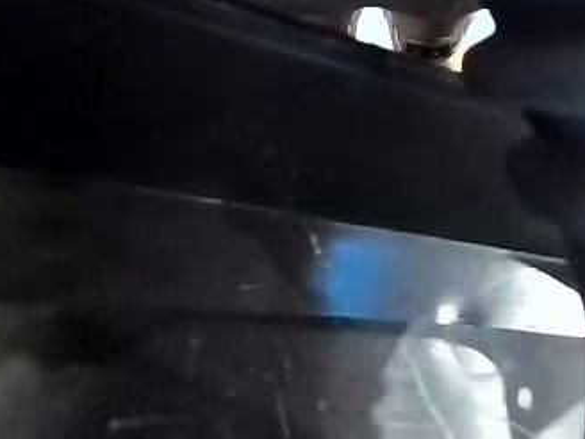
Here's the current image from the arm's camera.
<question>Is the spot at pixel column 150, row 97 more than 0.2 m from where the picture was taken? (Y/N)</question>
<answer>N</answer>
